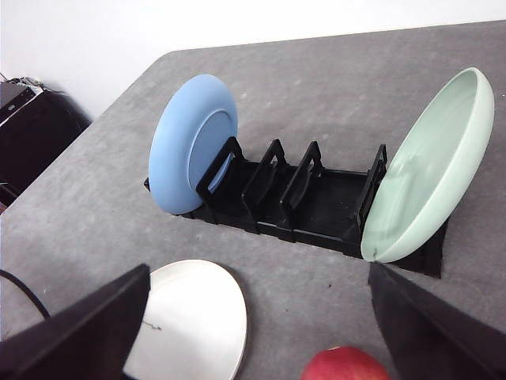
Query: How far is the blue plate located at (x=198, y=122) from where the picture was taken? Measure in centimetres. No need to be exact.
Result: Roughly 44 cm from the viewpoint.
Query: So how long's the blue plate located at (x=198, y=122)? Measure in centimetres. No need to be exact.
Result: About 18 cm, I think.
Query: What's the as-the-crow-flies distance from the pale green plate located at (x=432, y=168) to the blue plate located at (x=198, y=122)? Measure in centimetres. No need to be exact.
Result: 27 cm
